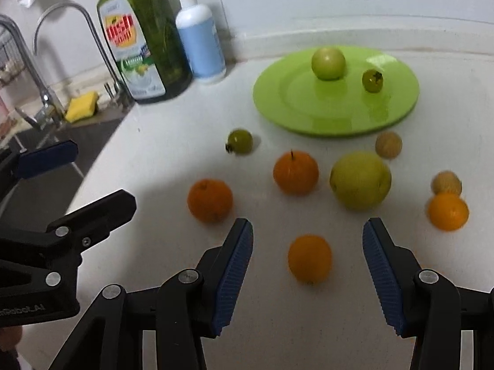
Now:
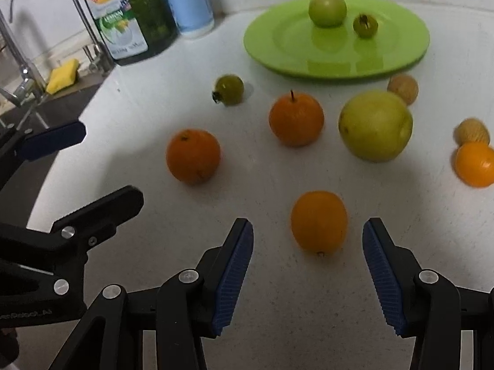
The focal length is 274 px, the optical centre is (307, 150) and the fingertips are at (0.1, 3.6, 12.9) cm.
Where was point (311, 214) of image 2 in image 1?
[304, 250]
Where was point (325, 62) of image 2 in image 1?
[325, 117]
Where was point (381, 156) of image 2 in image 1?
[363, 207]
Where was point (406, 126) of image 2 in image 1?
[384, 183]
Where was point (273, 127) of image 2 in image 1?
[276, 180]
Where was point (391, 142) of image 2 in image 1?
[371, 197]
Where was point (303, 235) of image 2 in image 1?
[298, 268]
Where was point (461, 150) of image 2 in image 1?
[434, 200]
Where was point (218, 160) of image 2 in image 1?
[231, 205]
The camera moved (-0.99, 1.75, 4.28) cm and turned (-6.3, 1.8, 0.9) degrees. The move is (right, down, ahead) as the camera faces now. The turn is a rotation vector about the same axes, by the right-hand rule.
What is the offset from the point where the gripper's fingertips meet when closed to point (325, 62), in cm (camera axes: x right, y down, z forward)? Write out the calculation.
In image 1: (325, 117)
Lens distortion: too large to triangulate
Depth by eye ≈ 27.5 cm
Right of the camera ≈ 1.9 cm
Down from the camera ≈ -9.2 cm
Offset = (right, down, depth) − fingertips = (1.9, -9.2, 27.5) − (0.1, 3.6, 12.9) = (1.8, -12.8, 14.6) cm
If I closed now, would that point be between the fingertips? no
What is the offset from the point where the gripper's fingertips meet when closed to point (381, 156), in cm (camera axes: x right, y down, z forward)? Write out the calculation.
In image 1: (363, 207)
Lens distortion: small
Corrected for the turn = (363, 207) rotated by (6.3, -1.8, -0.9) degrees = (354, 175)
Disparity in x = 354 − 381 = -27 px
Pixels from centre = 354 − 307 = 47 px
Depth = (focal length × move right − pixels from centre × move ahead) / disparity = (274 × (-0.99) − 47 × 4.28) / (-27) = (-271.26 − 201.16) / (-27) = -472.42 / (-27) = 17.5 cm
Right of the camera = (x − centre x) × depth / focal length = (381 − 307) × 17.5 / 274 = 4.7 cm
Down from the camera = (y − centre y) × depth / focal length = (156 − 150) × 17.5 / 274 = 0.4 cm
Offset = (right, down, depth) − fingertips = (4.7, 0.4, 17.5) − (0.1, 3.6, 12.9) = (4.6, -3.2, 4.6) cm
If I closed now, would that point be between the fingertips? no
